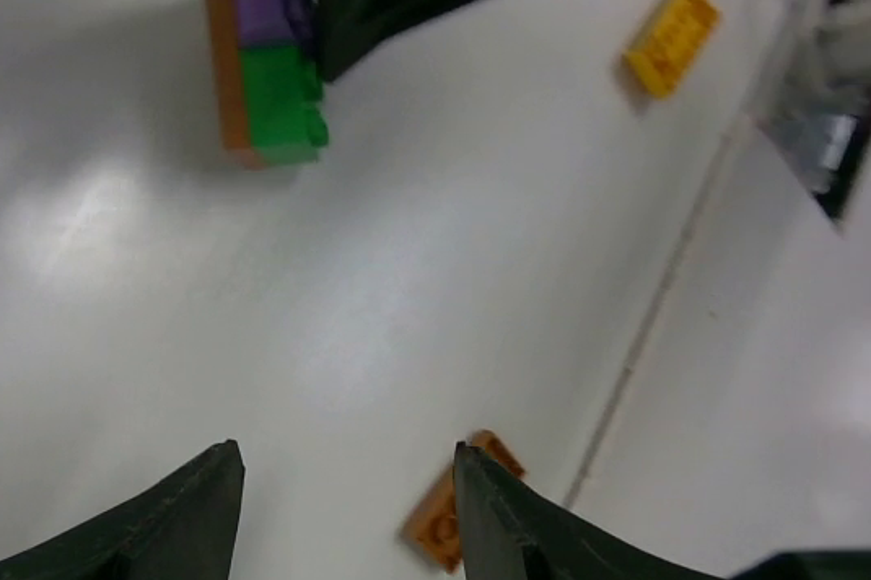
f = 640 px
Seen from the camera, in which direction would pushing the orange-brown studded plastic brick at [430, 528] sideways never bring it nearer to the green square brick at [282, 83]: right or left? Right
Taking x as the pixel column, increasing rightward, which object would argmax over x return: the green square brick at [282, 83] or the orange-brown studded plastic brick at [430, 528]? The orange-brown studded plastic brick
